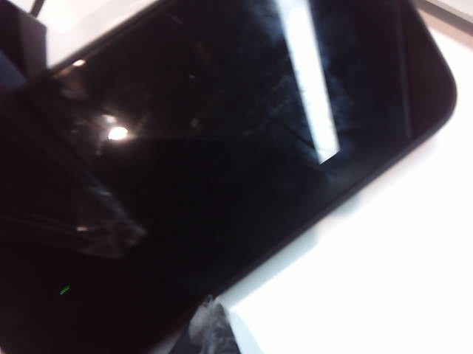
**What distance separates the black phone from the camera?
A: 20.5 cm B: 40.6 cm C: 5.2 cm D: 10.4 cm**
D

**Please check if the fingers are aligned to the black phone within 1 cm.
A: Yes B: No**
B

